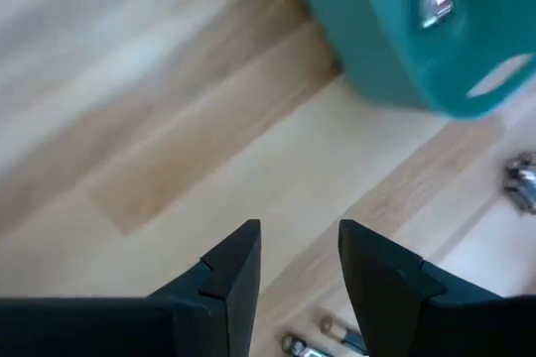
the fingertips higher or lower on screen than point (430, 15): lower
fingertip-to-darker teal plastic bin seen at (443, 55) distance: 22.4 cm
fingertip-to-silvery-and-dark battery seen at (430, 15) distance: 21.5 cm
